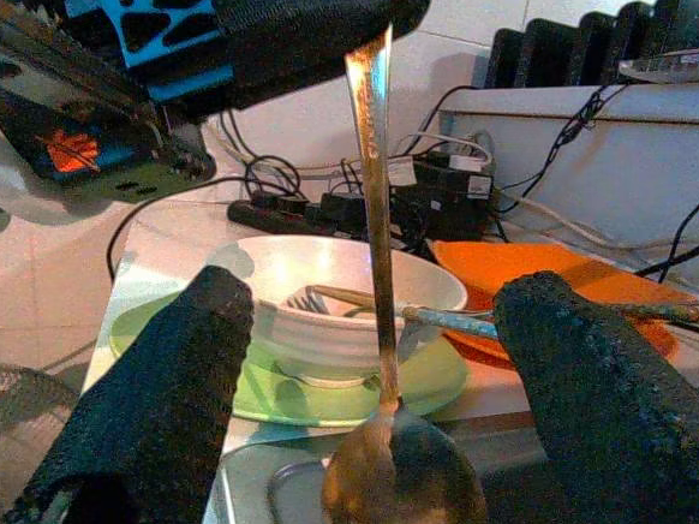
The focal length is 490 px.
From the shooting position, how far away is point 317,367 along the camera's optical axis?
0.258m

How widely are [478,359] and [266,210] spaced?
40.6 cm

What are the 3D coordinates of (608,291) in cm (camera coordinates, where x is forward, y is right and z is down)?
(40.8, 21.9, 2.5)

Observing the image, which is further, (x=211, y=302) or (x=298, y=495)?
(x=298, y=495)

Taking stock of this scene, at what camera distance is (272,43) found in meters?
0.103

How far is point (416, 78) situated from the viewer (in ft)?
2.739

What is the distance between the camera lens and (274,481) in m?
0.211

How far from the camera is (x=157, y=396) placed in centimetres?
6.5

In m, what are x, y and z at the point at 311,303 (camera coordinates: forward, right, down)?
(0.346, -0.027, 0.029)

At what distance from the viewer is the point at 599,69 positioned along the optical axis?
2.112ft

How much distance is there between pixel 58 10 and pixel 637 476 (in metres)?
0.141

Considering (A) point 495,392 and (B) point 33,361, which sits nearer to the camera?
(A) point 495,392

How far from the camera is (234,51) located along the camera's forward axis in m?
0.103

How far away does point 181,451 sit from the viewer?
0.215 feet

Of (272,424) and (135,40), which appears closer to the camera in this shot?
(135,40)

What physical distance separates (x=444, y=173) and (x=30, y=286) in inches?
26.15

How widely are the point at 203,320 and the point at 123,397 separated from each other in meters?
0.019
